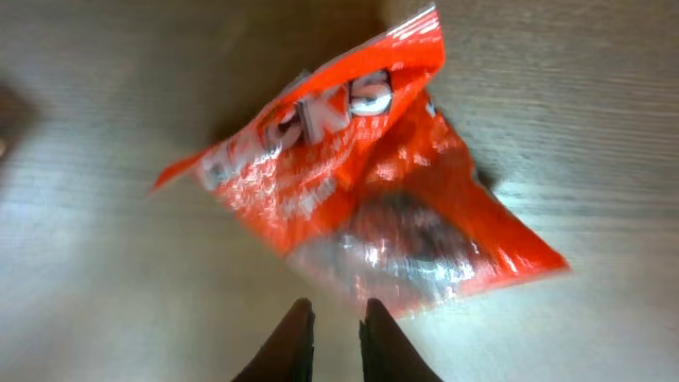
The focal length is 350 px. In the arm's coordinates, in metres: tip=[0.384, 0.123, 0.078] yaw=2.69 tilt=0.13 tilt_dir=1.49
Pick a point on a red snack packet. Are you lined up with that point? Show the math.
Red snack packet: at (343, 174)
Where the gripper would land: (330, 204)
Offset right in the image ≈ 0.006 m
Offset up in the image ≈ 0.012 m
Image right, in the arm's axes = (cos(yaw), sin(yaw)) = (cos(2.69), sin(2.69)) = (-0.900, 0.436)
Image up, in the arm's axes = (-sin(yaw), cos(yaw)) = (-0.436, -0.900)
Move = offset right × image right + offset up × image up = 0.006 × (-0.900, 0.436) + 0.012 × (-0.436, -0.900) = (-0.011, -0.008) m
Goal = tip + move = (0.384, 0.123) + (-0.011, -0.008) = (0.373, 0.115) m
Length of the move = √((-0.011)² + (-0.008)²) = 0.014 m
Lined up (within 0.02 m)? 0.014 < 0.02, so yes
